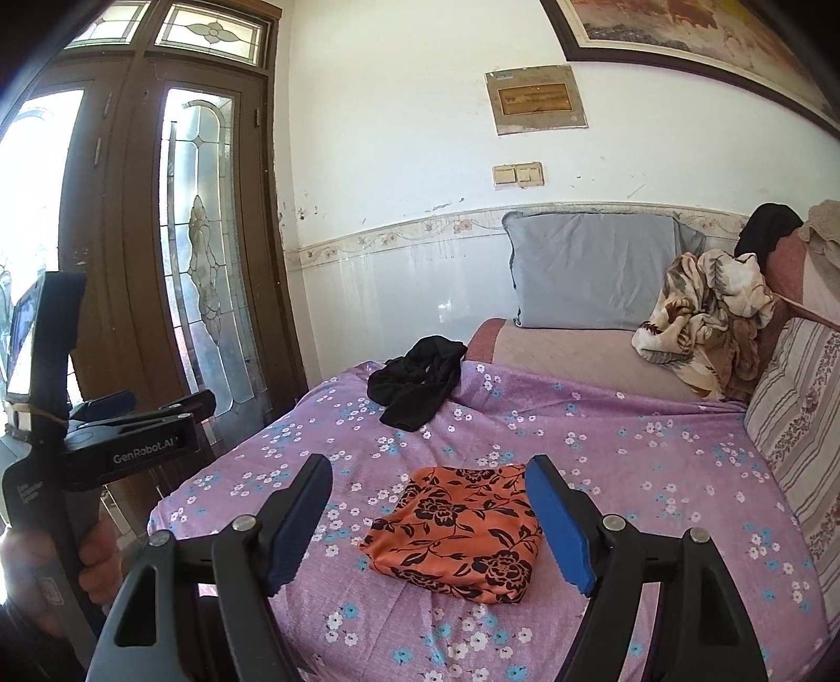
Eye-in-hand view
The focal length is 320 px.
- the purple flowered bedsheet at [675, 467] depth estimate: 19.9 in
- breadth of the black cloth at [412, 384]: 12.2 in
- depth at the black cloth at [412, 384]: 36.3 in
